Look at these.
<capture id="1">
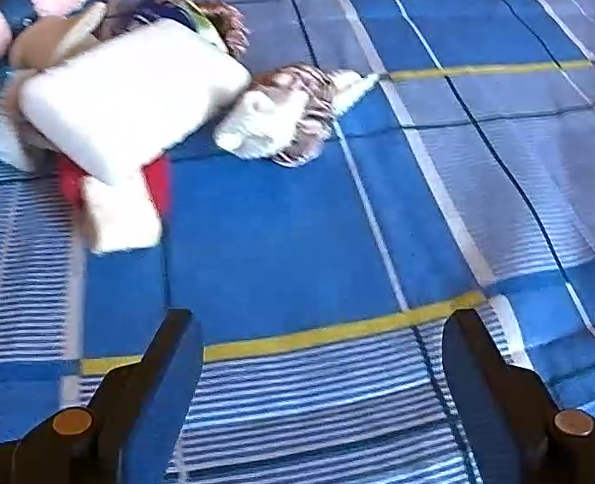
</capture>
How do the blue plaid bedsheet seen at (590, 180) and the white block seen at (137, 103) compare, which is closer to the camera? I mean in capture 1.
the white block
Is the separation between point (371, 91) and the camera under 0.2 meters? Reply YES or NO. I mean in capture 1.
NO
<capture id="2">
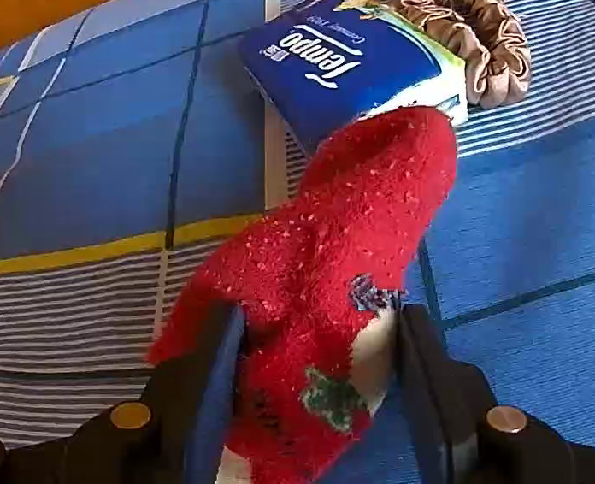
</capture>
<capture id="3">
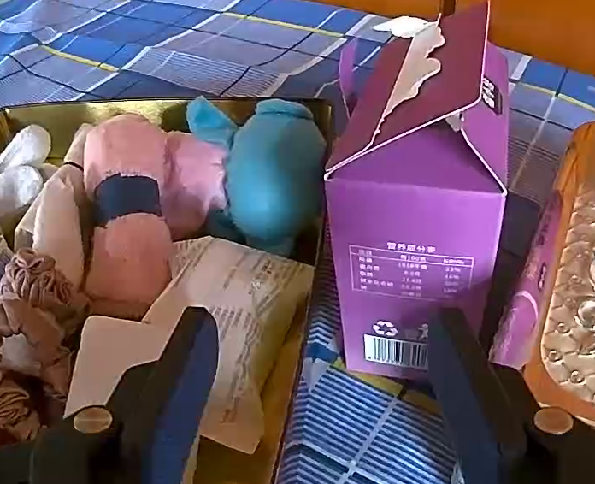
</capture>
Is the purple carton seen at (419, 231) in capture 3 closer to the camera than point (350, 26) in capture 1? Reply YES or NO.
YES
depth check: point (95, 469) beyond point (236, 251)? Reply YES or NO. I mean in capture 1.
NO
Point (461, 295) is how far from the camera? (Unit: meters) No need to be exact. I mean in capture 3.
0.19 meters
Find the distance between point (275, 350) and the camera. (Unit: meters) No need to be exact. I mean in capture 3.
0.24 meters
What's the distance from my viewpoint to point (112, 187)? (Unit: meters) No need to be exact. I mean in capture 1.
0.21 meters
